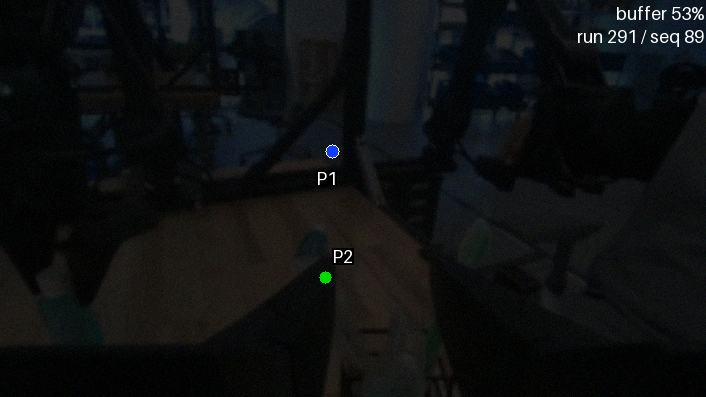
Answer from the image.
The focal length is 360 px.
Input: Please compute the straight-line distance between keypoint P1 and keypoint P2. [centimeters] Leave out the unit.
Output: 329.2
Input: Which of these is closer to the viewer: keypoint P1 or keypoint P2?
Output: keypoint P2
